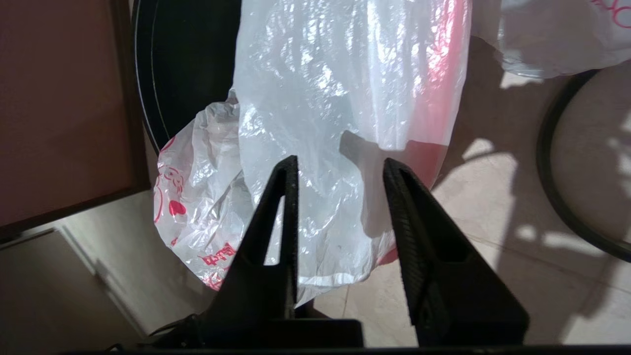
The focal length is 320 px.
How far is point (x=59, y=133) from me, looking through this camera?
0.662 meters
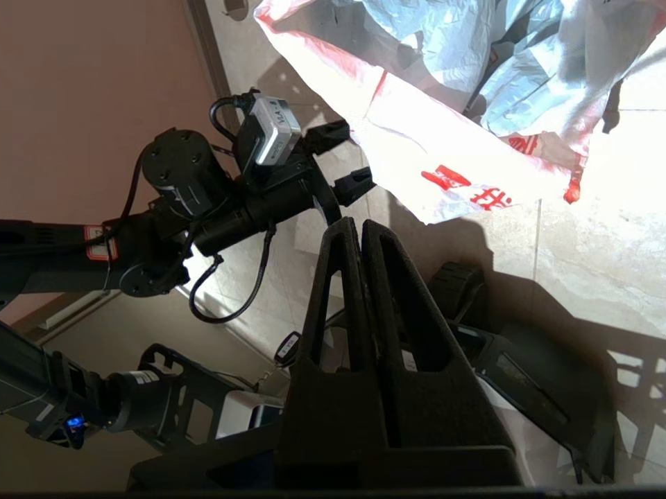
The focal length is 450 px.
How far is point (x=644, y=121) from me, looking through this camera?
0.526 meters
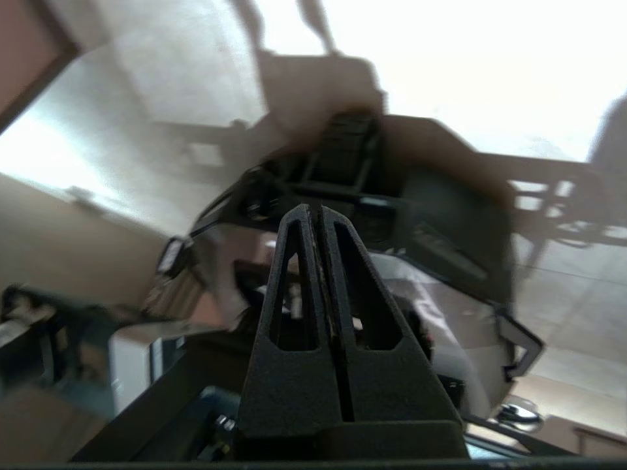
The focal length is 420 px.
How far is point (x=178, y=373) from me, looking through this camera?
0.410 meters
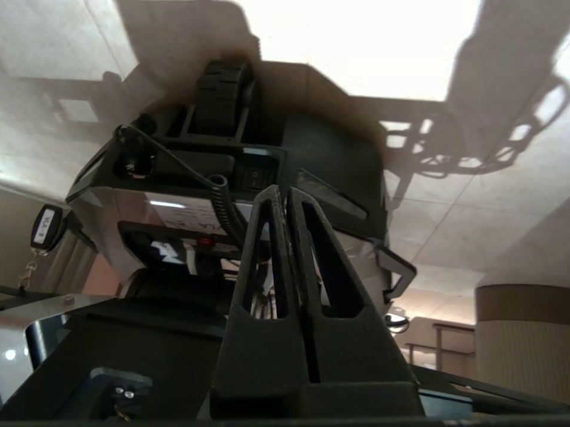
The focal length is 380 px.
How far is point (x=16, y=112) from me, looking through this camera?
0.752 meters
